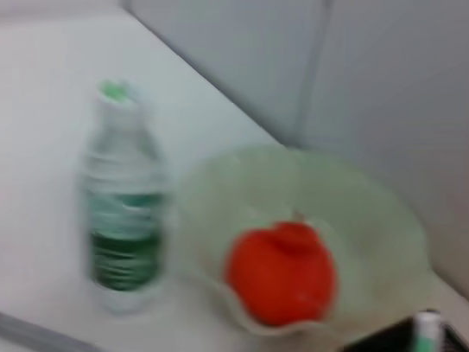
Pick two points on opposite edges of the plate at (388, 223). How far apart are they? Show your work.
Physical size ≈ 21.0 cm
Opposite edges: (180, 215), (431, 282)
Size in the image = √((431 − 180)² + (282 − 215)²) = 260 px
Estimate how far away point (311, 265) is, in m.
0.40
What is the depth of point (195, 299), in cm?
42.9
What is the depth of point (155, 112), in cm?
64.3
